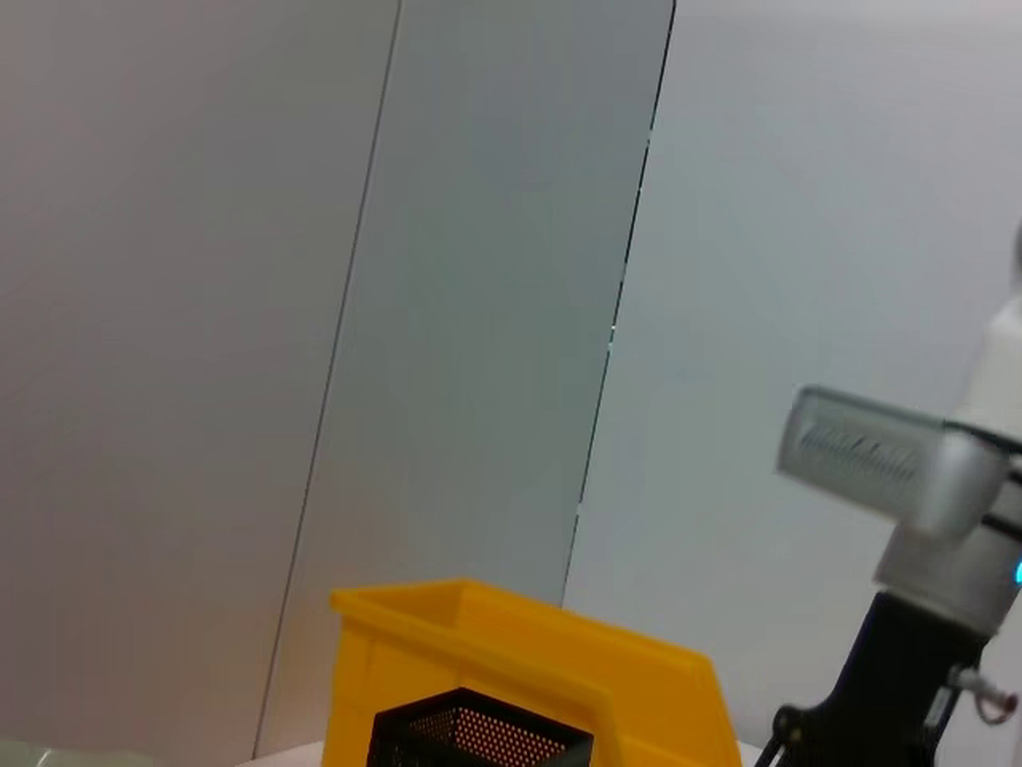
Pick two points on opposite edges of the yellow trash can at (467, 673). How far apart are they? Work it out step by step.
Real span ≈ 22.0 cm
Edges: (334, 673), (713, 673)
Span in the image = 713 − 334 = 379 px
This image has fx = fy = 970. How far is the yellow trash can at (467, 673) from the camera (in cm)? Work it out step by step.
Depth = focal length × real span ÷ span in the image = 970 × 22.0 ÷ 379 = 56.3 cm
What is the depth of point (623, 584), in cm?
93.0
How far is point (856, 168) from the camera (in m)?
0.875
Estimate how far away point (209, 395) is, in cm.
52.8
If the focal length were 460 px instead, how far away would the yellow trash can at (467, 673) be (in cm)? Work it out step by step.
Depth = focal length × real span ÷ span in the image = 460 × 22.0 ÷ 379 = 26.7 cm
